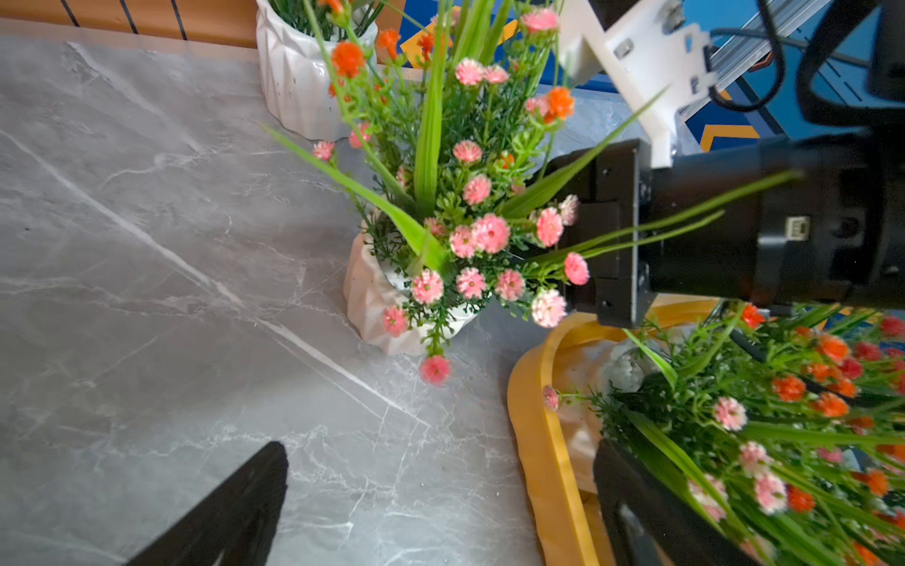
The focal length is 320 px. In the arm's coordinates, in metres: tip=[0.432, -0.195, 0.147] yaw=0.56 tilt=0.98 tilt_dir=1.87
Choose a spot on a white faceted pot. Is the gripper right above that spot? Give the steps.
White faceted pot: pixel (293, 65)
Going straight down, the gripper lands at: (370, 452)
Offset right in the picture: about -0.087 m
Offset up in the picture: about 0.230 m
Picture right, in the arm's axes = (cos(yaw), sin(yaw)) = (cos(0.56), sin(0.56)) = (0.847, 0.531)
Picture up, in the arm's axes = (-sin(yaw), cos(yaw)) = (-0.531, 0.847)
Move = offset right * picture right + offset up * picture up = -0.087 * (0.847, 0.531) + 0.230 * (-0.531, 0.847) = (-0.196, 0.149) m
Target = tip + move = (0.432, -0.195) + (-0.196, 0.149) = (0.236, -0.046) m
Length of the move = sqrt((-0.196)^2 + 0.149^2) = 0.246 m
Lined up (within 0.02 m)? 0.246 >= 0.02, so no
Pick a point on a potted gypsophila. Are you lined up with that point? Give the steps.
Potted gypsophila: pixel (450, 132)
Going straight down, the gripper lands at: (370, 452)
Offset right in the picture: about -0.007 m (as if seen from straight overhead; perspective puts the point's pixel right of the landing spot)
Offset up in the picture: about 0.096 m
Picture right, in the arm's axes = (cos(yaw), sin(yaw)) = (cos(0.56), sin(0.56)) = (0.847, 0.531)
Picture up, in the arm's axes = (-sin(yaw), cos(yaw)) = (-0.531, 0.847)
Move = offset right * picture right + offset up * picture up = -0.007 * (0.847, 0.531) + 0.096 * (-0.531, 0.847) = (-0.057, 0.078) m
Target = tip + move = (0.432, -0.195) + (-0.057, 0.078) = (0.375, -0.117) m
Length of the move = sqrt((-0.057)^2 + 0.078^2) = 0.097 m
Lined up (within 0.02 m)? 0.097 >= 0.02, so no
